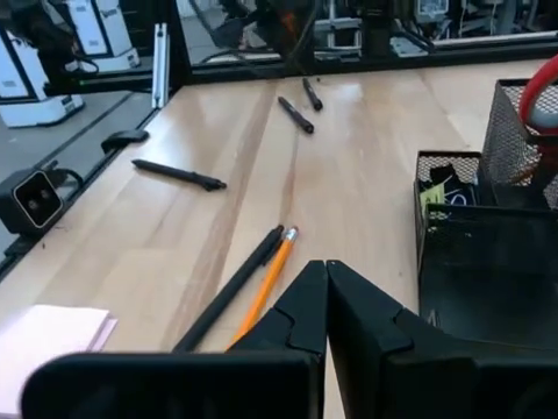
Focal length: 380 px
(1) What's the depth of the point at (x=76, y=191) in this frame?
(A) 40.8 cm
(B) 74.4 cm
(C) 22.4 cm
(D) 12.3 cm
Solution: A
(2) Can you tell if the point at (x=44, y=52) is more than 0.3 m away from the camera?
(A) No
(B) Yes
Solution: B
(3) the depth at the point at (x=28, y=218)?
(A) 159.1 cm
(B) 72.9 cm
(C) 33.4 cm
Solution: C
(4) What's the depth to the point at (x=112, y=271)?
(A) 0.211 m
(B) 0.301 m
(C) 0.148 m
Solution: B
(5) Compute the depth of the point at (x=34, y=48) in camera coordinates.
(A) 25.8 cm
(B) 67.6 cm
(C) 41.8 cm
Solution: B
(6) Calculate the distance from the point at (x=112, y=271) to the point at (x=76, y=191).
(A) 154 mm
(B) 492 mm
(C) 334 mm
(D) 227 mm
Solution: A
